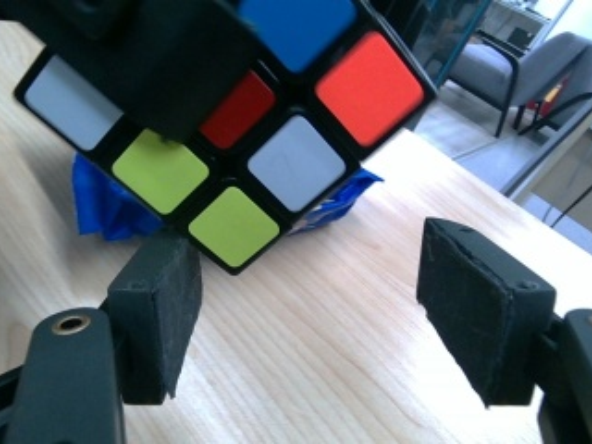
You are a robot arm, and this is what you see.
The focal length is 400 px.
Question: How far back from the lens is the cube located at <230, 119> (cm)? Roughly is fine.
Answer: 8 centimetres

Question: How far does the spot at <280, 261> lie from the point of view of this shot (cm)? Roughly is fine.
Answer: 26 centimetres

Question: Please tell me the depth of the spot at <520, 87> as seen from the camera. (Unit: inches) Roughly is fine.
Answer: 119 inches

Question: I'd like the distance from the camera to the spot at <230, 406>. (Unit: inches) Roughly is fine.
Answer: 7 inches

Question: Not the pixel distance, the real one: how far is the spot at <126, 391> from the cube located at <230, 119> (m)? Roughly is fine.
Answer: 0.06 metres

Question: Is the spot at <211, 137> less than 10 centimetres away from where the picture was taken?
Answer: yes

